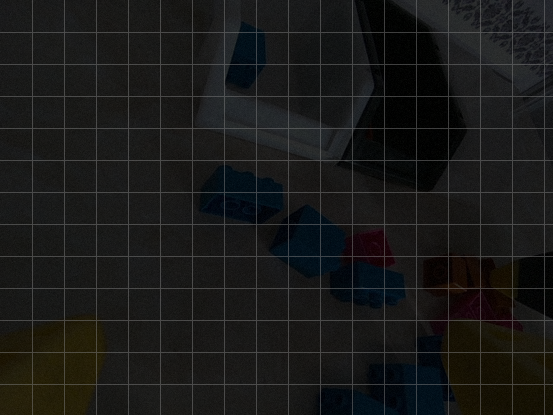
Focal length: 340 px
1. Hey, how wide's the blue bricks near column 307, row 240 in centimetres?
5.2cm
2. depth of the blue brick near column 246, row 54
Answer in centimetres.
26.5cm
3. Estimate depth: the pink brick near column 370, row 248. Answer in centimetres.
27.1cm
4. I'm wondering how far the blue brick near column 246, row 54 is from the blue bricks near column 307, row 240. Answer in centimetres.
15.2cm
